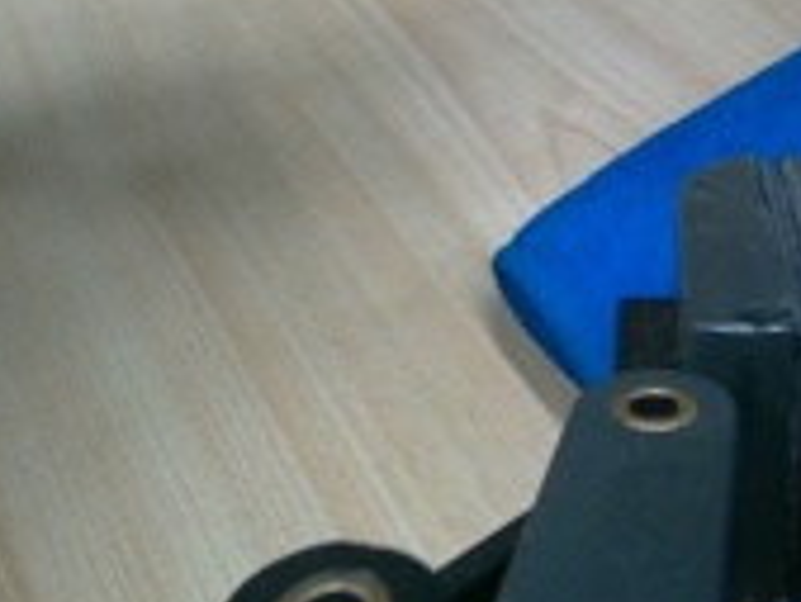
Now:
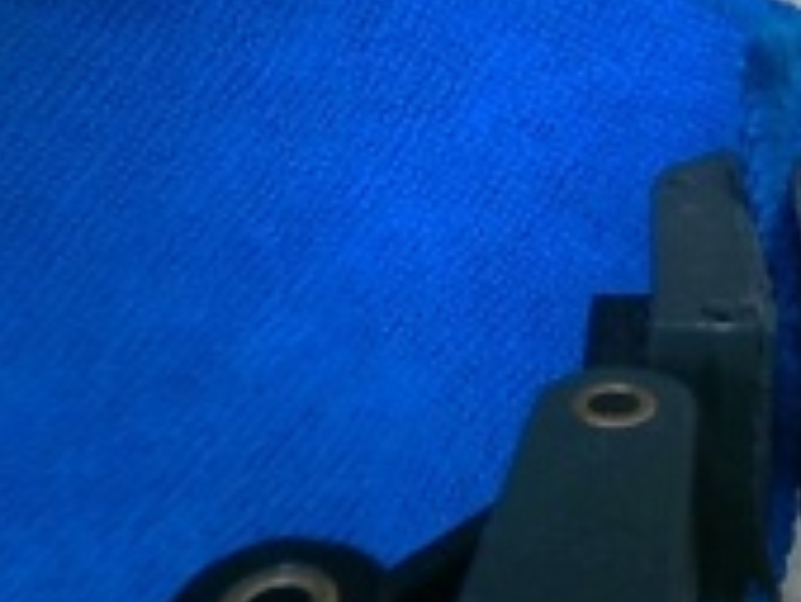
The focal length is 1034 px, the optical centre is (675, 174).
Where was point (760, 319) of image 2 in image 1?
on the gripper
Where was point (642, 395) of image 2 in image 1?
on the gripper
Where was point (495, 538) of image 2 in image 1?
on the gripper
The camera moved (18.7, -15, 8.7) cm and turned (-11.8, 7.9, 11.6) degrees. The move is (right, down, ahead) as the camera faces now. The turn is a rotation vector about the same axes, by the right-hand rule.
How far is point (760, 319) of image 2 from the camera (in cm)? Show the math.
In image 1: it moves with the camera, so can't triangulate
Depth by eye: about 7.7 cm
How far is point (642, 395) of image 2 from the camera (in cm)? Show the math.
In image 1: it moves with the camera, so can't triangulate
Depth by eye: about 7.1 cm
